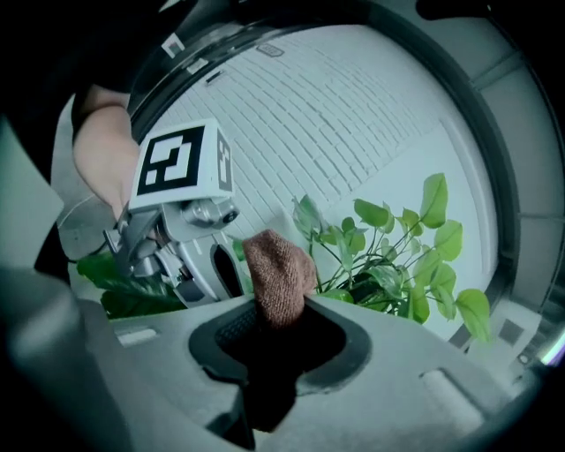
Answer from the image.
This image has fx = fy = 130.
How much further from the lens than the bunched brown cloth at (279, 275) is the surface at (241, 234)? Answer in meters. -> about 0.58 m
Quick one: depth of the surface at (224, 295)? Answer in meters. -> about 0.10 m
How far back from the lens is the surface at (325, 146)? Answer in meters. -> about 0.59 m
